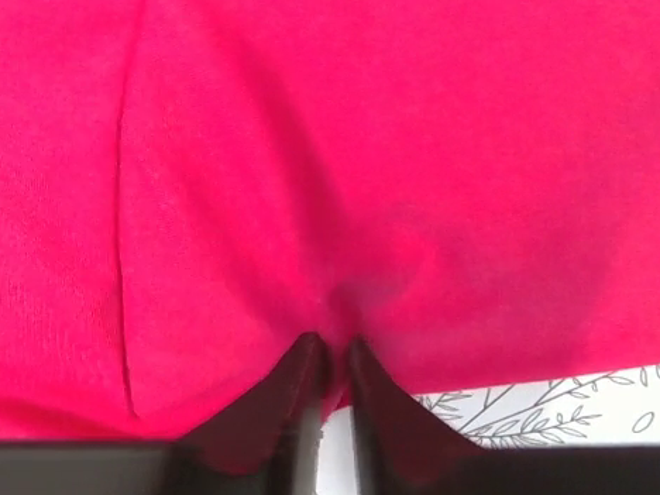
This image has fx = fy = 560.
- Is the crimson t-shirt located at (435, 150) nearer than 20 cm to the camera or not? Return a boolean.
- true
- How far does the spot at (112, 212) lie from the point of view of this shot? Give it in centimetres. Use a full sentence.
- In camera coordinates, the spot at (112, 212) has a depth of 13.8 cm.
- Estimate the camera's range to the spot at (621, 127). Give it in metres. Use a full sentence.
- The spot at (621, 127) sits 0.120 m from the camera.
